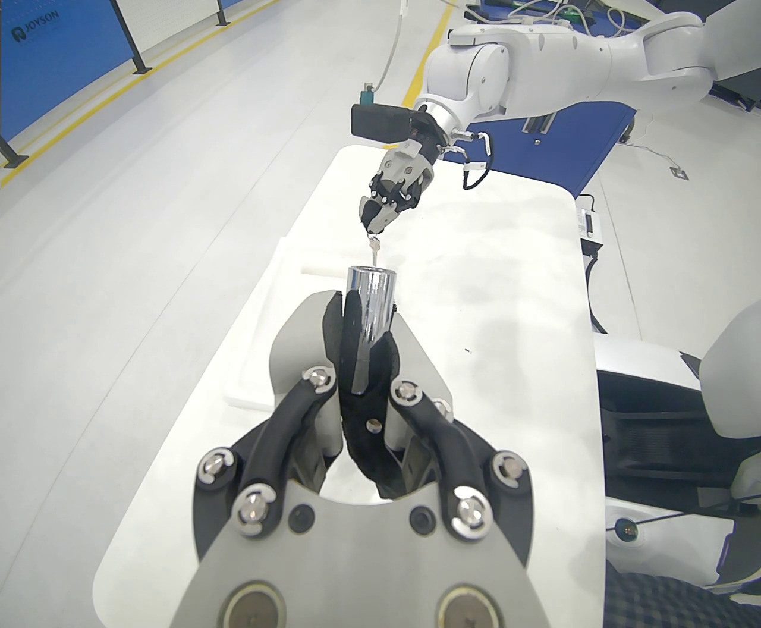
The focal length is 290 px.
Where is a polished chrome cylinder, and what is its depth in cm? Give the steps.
Pixel: (373, 284)
Edge pixels: (360, 393), (372, 267)
Size in the image = √((372 − 360)² + (393 − 267)²) = 127 px
Actual size ≈ 5.3 cm
Distance from the camera = focal length × actual size / size in the image = 290 × 5.3 / 127 = 12.1 cm
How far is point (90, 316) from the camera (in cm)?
118.3
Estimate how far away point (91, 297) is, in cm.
122.9
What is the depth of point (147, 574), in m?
0.30
